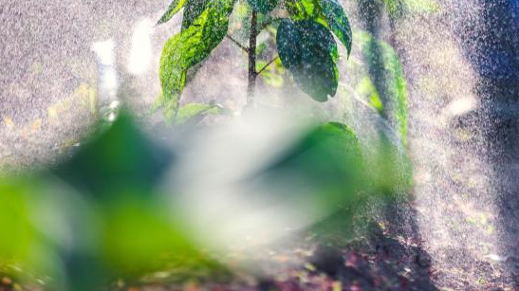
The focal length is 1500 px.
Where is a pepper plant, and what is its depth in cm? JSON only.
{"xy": [257, 14], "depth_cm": 155.9}
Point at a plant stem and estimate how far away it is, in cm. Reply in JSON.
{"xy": [251, 60], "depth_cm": 155.1}
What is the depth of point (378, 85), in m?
1.630
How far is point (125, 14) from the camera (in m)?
1.673
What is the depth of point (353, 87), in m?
1.623
